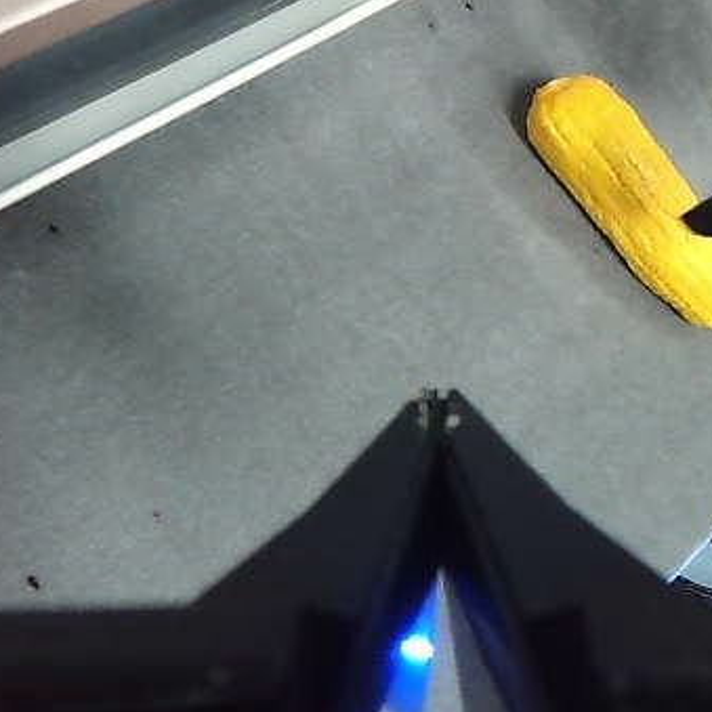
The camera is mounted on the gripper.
> The corn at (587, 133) is on the left or the right of the end effector?
Hmm, right.
> How far does the corn lie from the point of view of this shot?
Approximately 0.418 meters.
